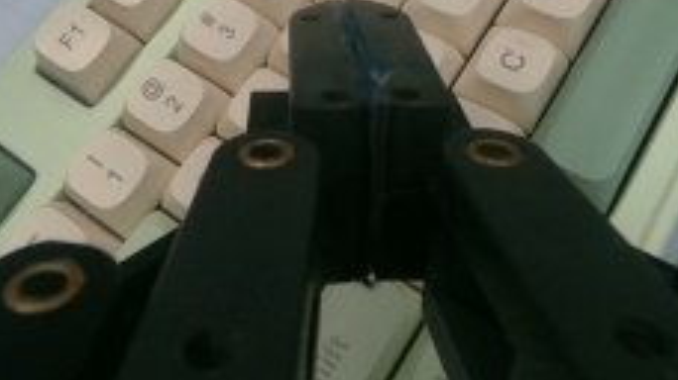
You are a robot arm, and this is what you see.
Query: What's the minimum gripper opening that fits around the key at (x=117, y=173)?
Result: 18 mm
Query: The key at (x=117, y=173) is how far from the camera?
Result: 128 mm
